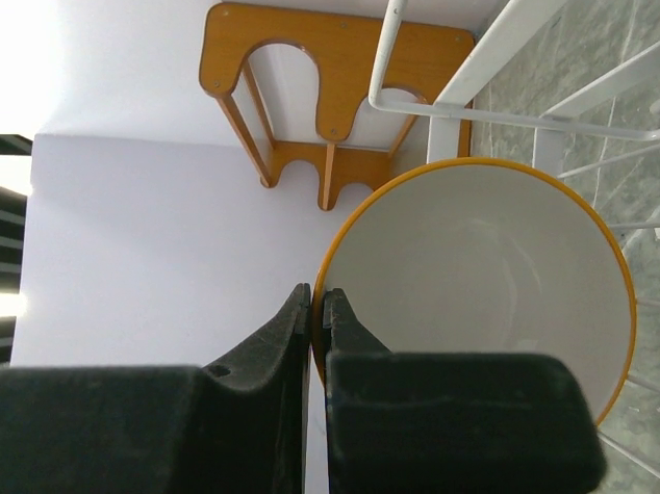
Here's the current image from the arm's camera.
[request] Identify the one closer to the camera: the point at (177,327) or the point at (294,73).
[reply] It looks like the point at (294,73) is nearer.
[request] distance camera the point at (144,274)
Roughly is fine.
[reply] 38 inches or so.
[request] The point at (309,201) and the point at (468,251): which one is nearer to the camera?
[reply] Closer: the point at (468,251)
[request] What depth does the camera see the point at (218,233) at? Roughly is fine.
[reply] Approximately 38 inches.
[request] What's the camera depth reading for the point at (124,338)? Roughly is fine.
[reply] Close to 38 inches.
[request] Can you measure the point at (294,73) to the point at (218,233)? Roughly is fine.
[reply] Somewhere around 18 inches.
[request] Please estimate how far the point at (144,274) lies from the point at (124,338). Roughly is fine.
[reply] ~6 inches
